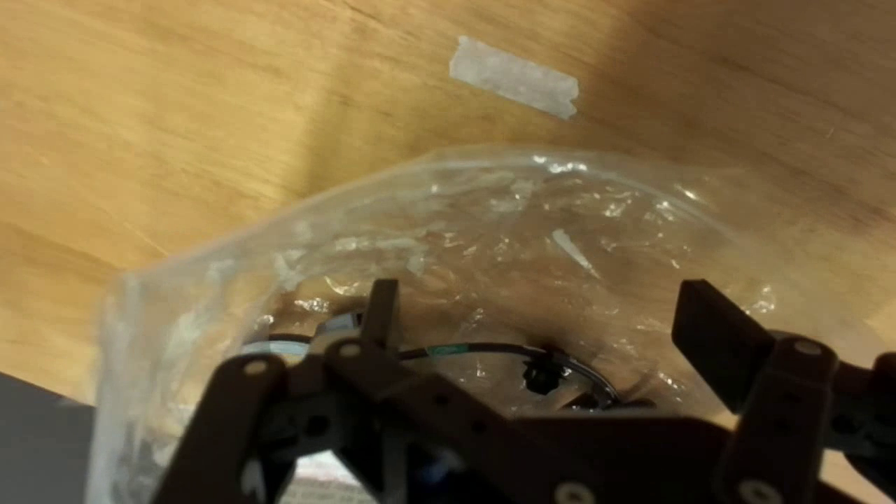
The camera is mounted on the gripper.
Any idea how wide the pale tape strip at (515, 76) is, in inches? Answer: 0.5 in.
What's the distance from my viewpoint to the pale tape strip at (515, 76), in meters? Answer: 0.160 m.
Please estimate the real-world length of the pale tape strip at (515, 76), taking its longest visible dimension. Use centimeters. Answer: 4.1 cm.
